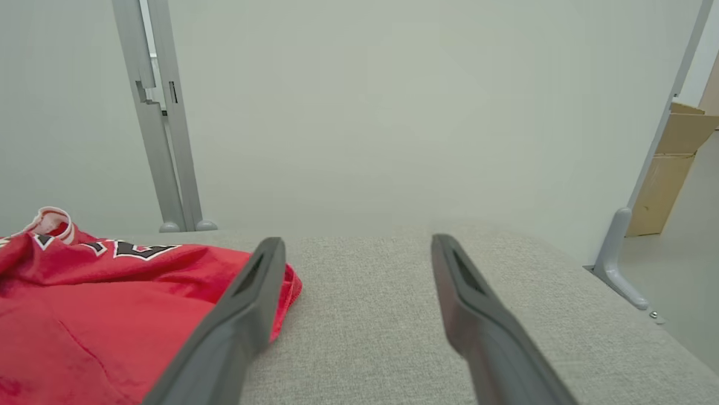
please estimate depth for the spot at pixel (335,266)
361 mm
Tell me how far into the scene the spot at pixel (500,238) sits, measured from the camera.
452 mm
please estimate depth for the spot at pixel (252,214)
728 mm
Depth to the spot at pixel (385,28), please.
632 mm
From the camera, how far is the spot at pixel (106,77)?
585 mm
